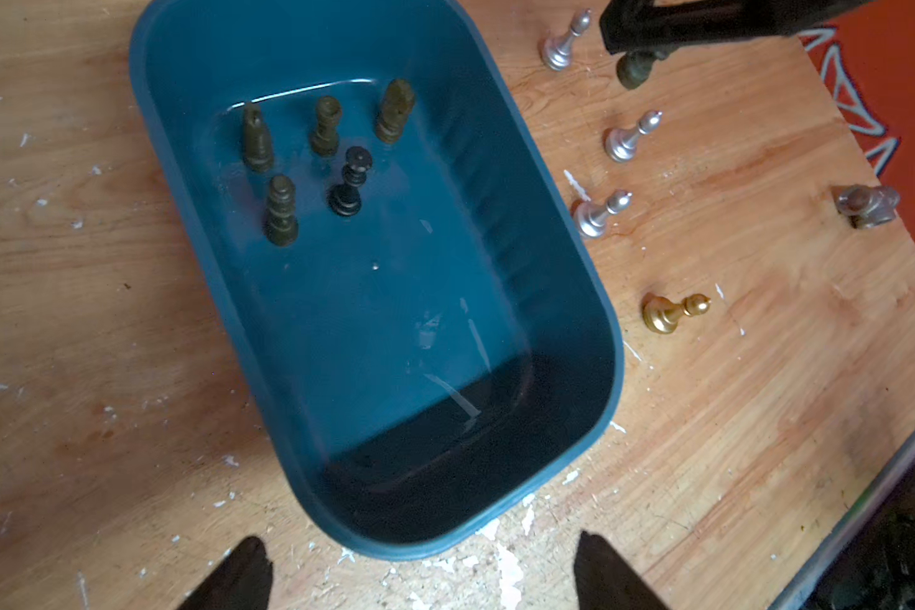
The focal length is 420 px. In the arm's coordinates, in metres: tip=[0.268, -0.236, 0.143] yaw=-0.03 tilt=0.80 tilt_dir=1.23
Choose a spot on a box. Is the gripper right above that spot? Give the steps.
Box: pixel (395, 344)
Where the gripper would land: (339, 498)
Offset right in the picture ~ 0.026 m
Offset up in the picture ~ 0.075 m
Picture right, in the arm's axes = (cos(yaw), sin(yaw)) = (cos(-0.03), sin(-0.03)) = (1.000, -0.030)
Picture up, in the arm's axes = (-sin(yaw), cos(yaw)) = (0.030, 1.000)
Move = offset right * picture right + offset up * picture up = 0.026 * (1.000, -0.030) + 0.075 * (0.030, 1.000) = (0.028, 0.074) m
Goal = tip + move = (0.268, -0.236) + (0.028, 0.074) = (0.296, -0.162) m
Length of the move = sqrt(0.028**2 + 0.074**2) = 0.079 m
Lined up (within 0.02 m)? 0.079 >= 0.02, so no
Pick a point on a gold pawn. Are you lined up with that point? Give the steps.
Gold pawn: pixel (672, 312)
Where the gripper would land: (339, 498)
Offset right in the picture ~ 0.215 m
Offset up in the picture ~ 0.105 m
Picture right, in the arm's axes = (cos(yaw), sin(yaw)) = (cos(-0.03), sin(-0.03)) = (1.000, -0.030)
Picture up, in the arm's axes = (-sin(yaw), cos(yaw)) = (0.030, 1.000)
Move = offset right * picture right + offset up * picture up = 0.215 * (1.000, -0.030) + 0.105 * (0.030, 1.000) = (0.218, 0.099) m
Goal = tip + move = (0.268, -0.236) + (0.218, 0.099) = (0.486, -0.137) m
Length of the move = sqrt(0.218**2 + 0.099**2) = 0.239 m
Lined up (within 0.02 m)? 0.239 >= 0.02, so no
